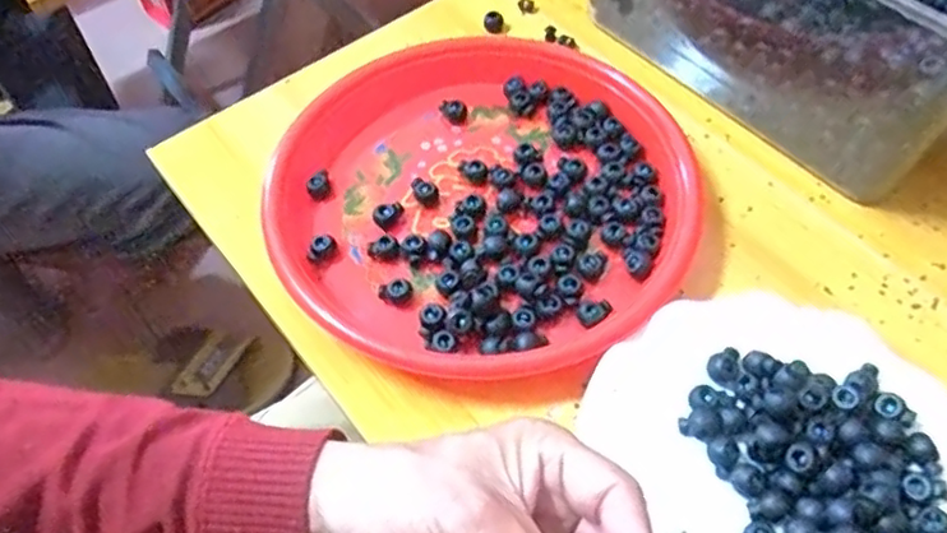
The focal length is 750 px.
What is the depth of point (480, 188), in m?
0.444
